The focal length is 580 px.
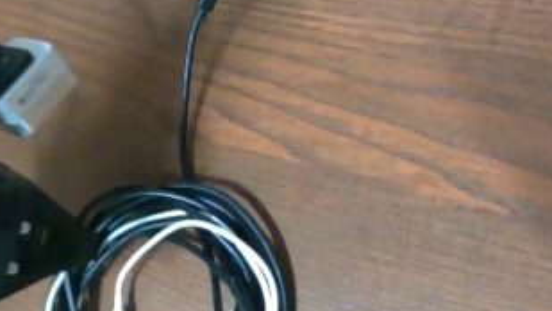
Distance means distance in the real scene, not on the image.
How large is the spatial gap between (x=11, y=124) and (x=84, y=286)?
0.113 metres

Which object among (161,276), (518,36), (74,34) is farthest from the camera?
(74,34)

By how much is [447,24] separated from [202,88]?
144 millimetres

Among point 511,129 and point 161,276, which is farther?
point 161,276

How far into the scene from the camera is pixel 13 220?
0.256m

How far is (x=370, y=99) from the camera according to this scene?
319 mm

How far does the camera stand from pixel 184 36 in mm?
377

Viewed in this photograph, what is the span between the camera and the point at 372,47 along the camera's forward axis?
1.079 feet

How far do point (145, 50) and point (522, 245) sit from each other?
0.835 ft

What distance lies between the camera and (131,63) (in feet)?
1.268

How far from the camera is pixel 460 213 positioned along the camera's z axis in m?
0.285

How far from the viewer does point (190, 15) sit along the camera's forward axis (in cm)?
38.1

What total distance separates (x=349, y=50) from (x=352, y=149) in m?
0.059

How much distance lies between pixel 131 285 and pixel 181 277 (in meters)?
0.034

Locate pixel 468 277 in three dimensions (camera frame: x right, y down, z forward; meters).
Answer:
(0.088, 0.057, 0.274)

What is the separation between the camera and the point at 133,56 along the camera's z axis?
15.28 inches

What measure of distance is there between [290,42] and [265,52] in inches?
0.64

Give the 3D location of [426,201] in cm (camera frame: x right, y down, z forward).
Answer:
(7.3, 2.3, 29.2)

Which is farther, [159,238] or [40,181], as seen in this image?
[40,181]

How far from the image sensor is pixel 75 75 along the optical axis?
40.1 cm

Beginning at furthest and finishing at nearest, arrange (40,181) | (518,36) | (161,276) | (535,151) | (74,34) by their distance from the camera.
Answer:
(74,34) > (40,181) > (161,276) > (518,36) > (535,151)

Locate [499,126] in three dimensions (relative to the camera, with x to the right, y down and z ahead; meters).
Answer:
(0.107, -0.014, 0.292)
